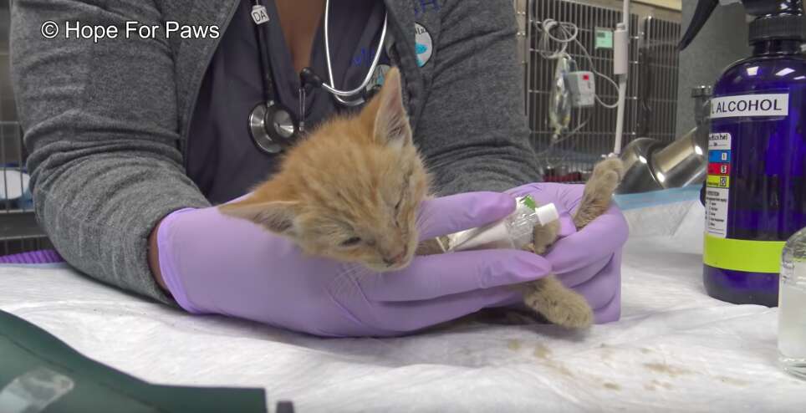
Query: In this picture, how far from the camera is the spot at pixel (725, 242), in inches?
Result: 17.6
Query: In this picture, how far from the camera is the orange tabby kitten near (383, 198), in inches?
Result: 15.2
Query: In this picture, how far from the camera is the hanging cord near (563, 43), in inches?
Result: 33.1
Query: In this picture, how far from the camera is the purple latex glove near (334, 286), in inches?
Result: 15.6
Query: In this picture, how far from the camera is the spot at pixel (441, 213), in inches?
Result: 15.6
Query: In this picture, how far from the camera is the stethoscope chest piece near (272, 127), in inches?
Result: 21.8
